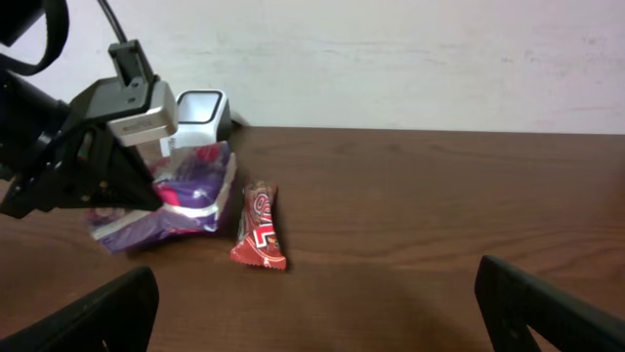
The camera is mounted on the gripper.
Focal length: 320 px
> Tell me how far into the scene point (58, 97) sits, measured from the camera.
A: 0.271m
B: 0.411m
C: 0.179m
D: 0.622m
D
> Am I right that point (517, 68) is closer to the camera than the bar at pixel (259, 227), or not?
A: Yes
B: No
B
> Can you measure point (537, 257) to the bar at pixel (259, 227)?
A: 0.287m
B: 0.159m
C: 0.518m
A
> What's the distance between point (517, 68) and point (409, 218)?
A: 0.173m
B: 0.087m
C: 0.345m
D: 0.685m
C
